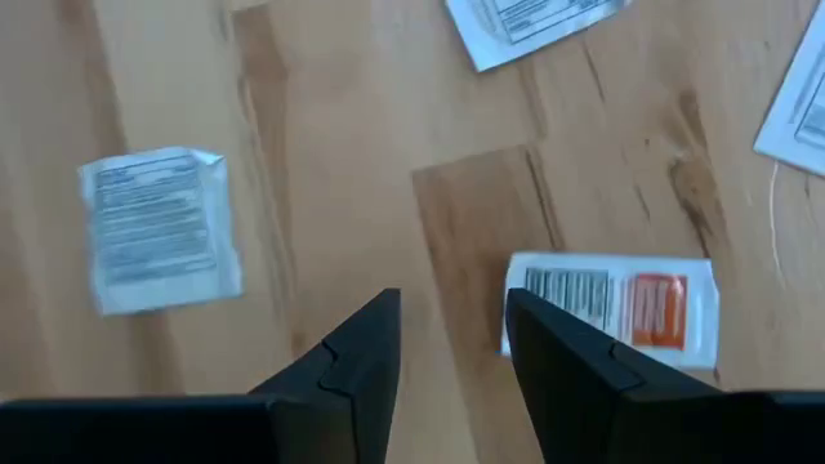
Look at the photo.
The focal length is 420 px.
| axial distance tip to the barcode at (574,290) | 1.7 centimetres |
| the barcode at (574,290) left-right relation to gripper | Right |
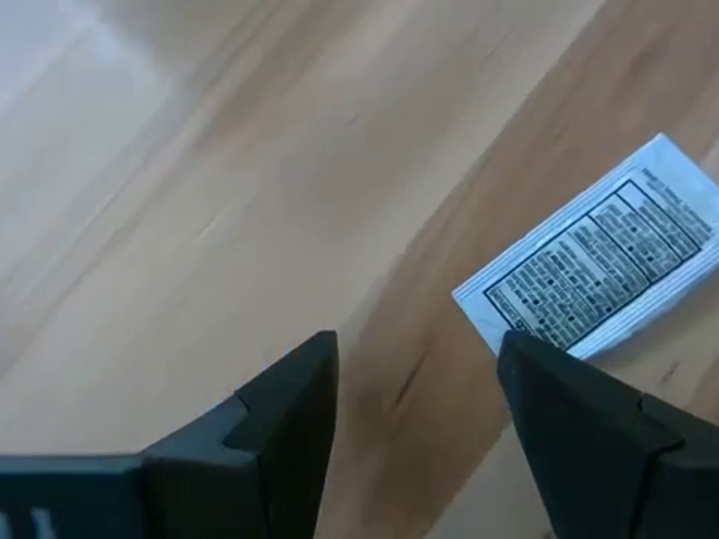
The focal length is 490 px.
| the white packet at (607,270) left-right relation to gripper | Right |
